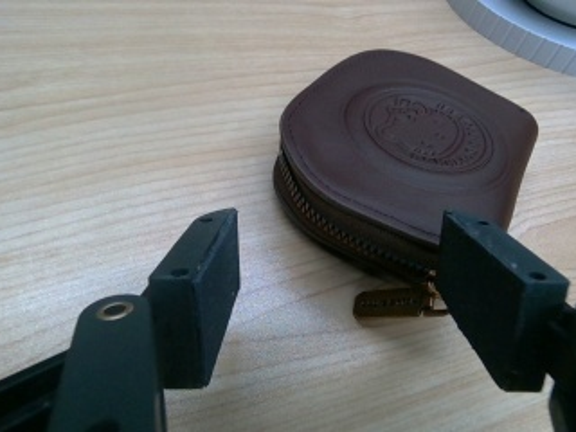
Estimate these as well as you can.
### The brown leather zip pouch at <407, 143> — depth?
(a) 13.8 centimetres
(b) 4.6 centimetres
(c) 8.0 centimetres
(a) 13.8 centimetres

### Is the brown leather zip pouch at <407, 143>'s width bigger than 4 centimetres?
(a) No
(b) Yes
(b) Yes

